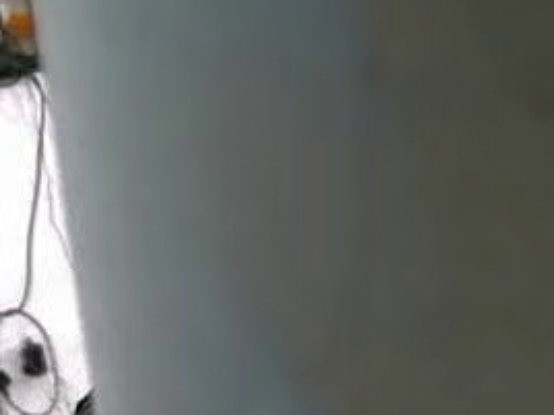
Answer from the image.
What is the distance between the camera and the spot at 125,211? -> 4.9 centimeters
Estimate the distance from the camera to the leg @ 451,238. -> 4.3 centimeters
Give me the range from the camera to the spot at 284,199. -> 4.4 centimeters
